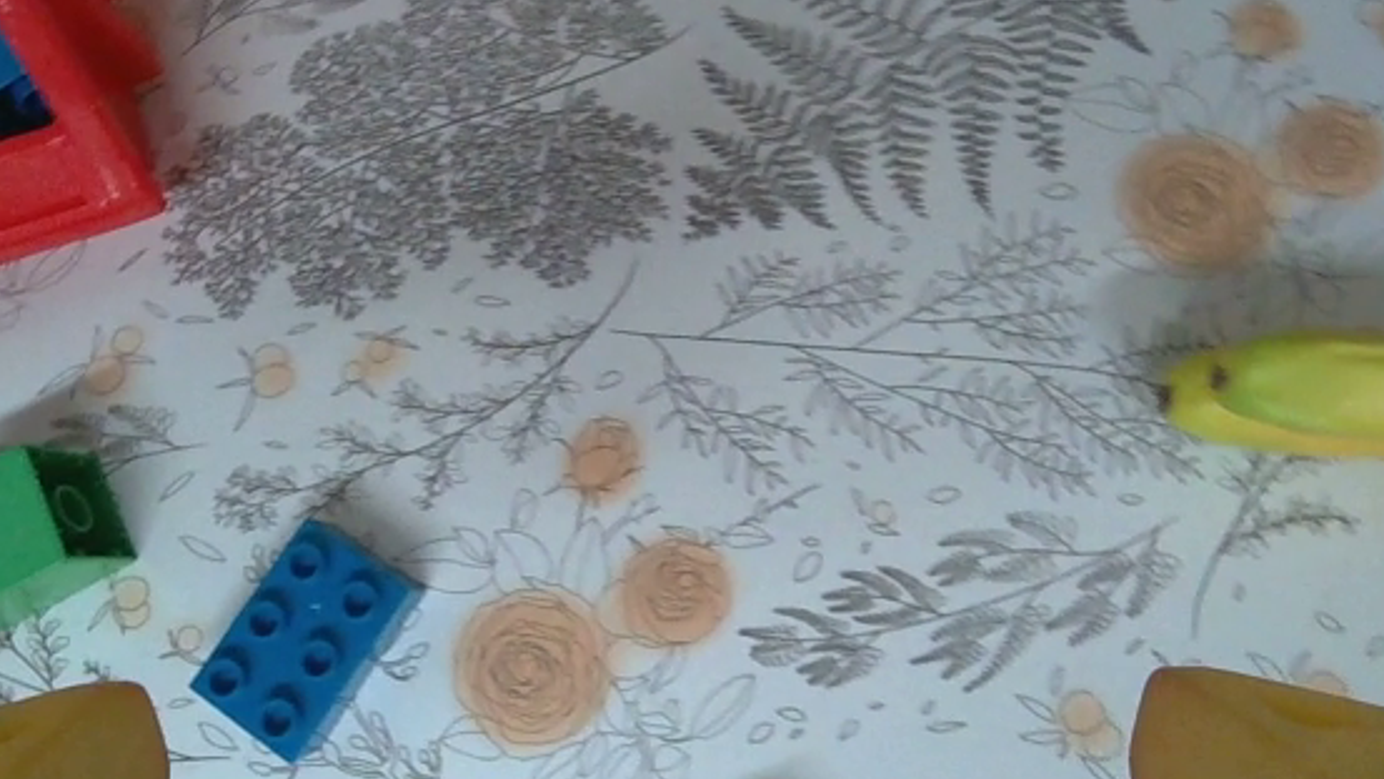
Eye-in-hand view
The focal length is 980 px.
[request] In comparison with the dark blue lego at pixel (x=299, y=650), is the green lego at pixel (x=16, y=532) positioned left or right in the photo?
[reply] left
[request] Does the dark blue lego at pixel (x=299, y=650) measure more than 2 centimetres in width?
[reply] yes
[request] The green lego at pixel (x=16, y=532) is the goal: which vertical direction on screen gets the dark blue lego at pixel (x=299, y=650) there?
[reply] up
